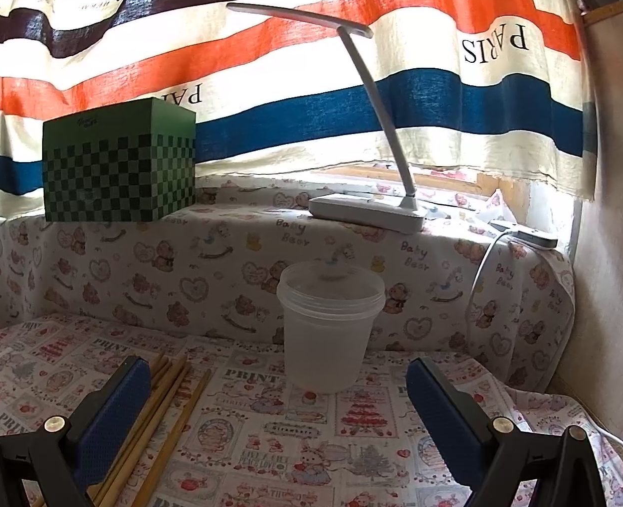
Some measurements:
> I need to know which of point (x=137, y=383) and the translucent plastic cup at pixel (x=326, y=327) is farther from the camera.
The farther one is the translucent plastic cup at pixel (x=326, y=327).
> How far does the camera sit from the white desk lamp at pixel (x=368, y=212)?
Depth: 31.7 centimetres.
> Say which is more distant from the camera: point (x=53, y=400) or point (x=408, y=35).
It's point (x=408, y=35).
